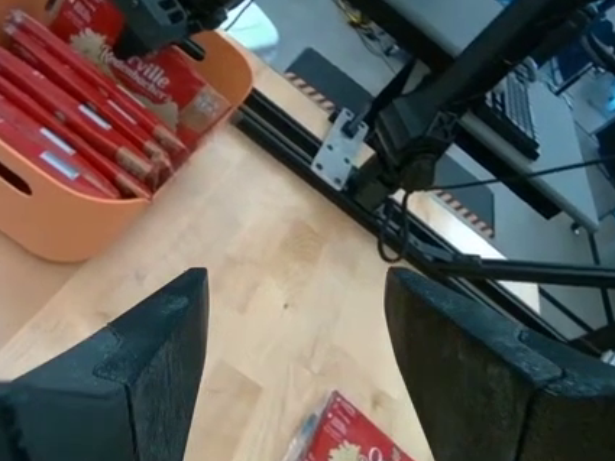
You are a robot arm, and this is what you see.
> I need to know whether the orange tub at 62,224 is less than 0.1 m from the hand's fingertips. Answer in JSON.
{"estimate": false}
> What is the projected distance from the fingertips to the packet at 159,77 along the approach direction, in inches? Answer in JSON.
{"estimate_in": 12.2}
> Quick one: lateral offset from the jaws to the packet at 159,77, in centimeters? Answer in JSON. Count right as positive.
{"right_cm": -9.4}
